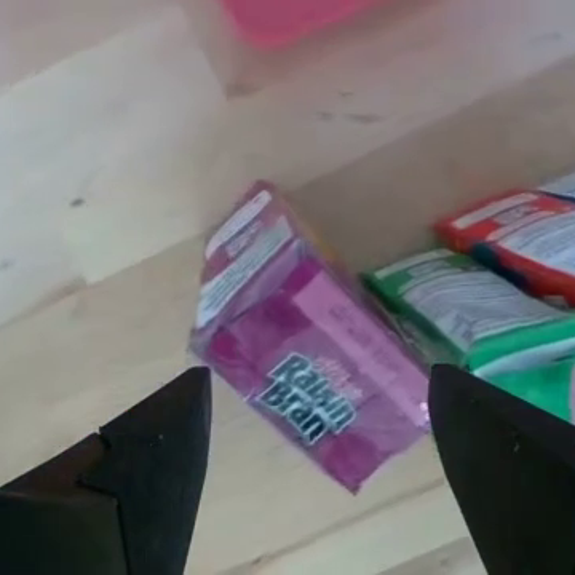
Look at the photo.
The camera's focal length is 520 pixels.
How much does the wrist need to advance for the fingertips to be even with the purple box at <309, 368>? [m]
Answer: Approximately 0.027 meters.
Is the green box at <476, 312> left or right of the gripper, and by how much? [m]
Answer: My estimate is 0.057 meters right.
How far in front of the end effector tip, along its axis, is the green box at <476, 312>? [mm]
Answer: Around 60 millimeters to go.
